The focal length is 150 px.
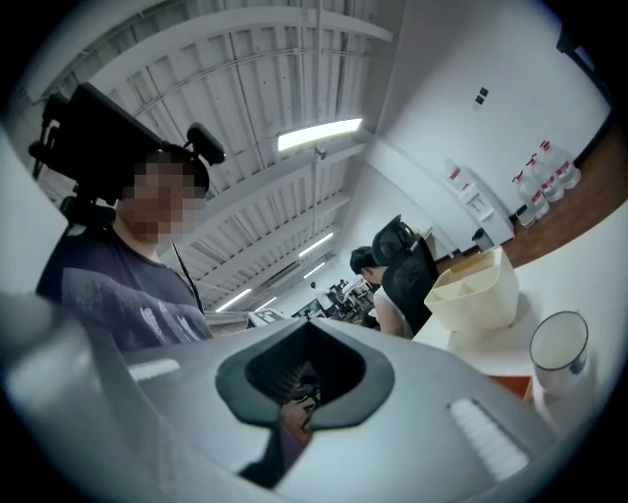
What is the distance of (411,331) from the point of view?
64.1 cm

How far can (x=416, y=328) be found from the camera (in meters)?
0.627

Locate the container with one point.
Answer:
(476, 291)

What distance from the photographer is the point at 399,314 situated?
0.685m
